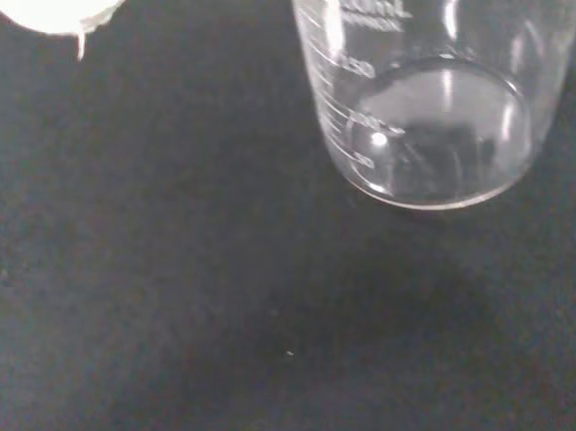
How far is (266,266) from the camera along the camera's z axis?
0.178m

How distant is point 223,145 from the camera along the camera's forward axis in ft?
0.658

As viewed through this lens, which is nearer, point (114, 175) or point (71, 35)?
point (114, 175)

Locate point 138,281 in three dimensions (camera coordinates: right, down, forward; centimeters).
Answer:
(-4.4, 2.0, 18.2)

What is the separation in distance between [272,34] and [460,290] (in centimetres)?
11.5

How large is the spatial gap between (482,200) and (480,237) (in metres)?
0.011

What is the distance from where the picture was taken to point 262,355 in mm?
165

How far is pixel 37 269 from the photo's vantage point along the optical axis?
0.620ft

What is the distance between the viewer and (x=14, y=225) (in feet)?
0.649

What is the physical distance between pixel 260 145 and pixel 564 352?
0.351 ft

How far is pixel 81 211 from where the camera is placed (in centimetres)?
19.7

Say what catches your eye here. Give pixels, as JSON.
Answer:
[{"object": "beaker", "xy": [429, 99]}]

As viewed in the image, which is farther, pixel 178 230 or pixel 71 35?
pixel 71 35

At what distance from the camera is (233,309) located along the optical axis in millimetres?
173

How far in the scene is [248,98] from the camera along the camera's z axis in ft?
0.684

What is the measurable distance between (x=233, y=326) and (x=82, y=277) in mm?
50

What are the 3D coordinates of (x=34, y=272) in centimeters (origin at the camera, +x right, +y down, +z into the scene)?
(-7.7, 1.7, 18.9)

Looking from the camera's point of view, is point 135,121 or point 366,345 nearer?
point 366,345
